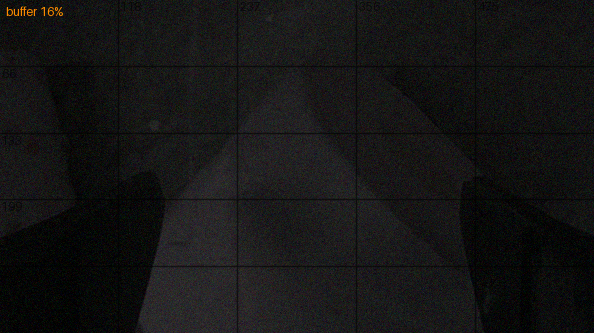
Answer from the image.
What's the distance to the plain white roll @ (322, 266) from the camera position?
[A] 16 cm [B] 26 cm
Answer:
[A] 16 cm
